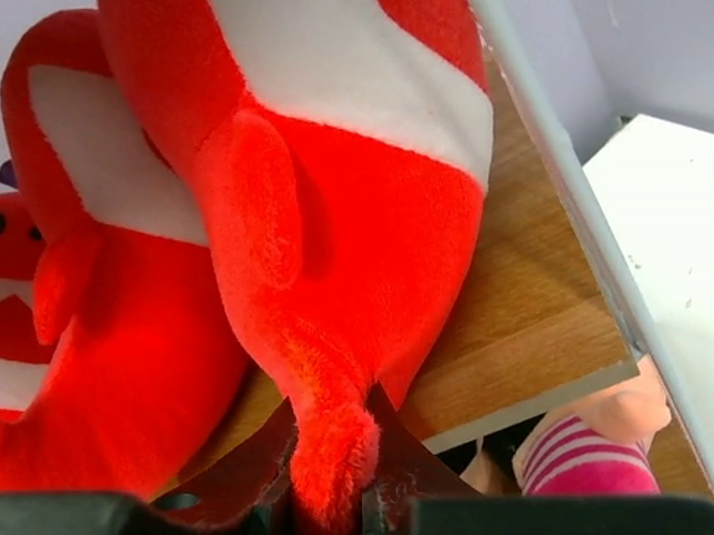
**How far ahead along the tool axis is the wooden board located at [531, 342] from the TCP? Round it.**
Close to 1 centimeter.

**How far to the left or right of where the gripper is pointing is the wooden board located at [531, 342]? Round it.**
5 centimeters right to line up with the wooden board located at [531, 342].

